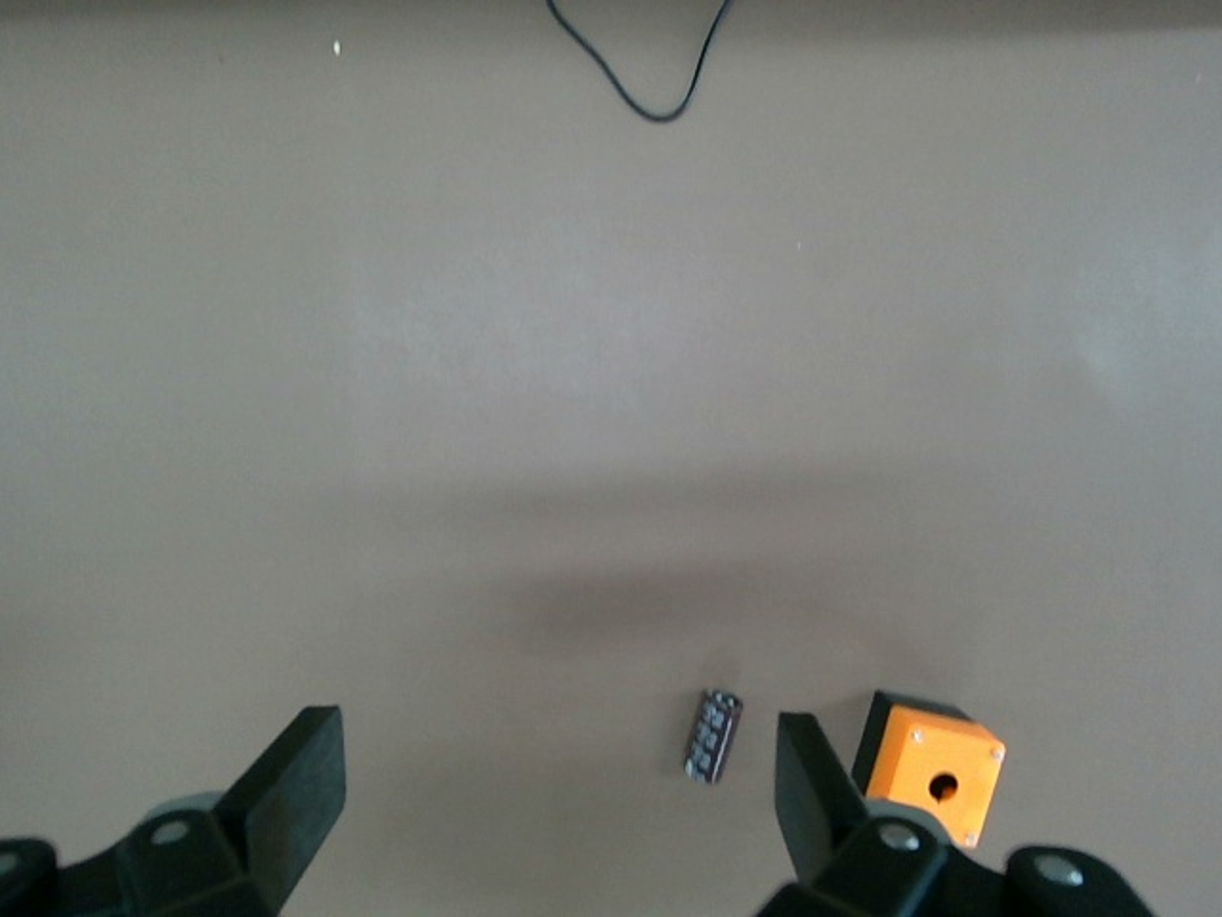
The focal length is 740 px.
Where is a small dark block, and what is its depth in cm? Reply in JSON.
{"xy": [715, 736], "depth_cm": 54.0}
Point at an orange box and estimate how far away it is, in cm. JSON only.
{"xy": [932, 768], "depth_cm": 51.2}
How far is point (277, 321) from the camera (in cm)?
52.4
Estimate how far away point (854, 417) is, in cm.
54.9
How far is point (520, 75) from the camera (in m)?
0.516
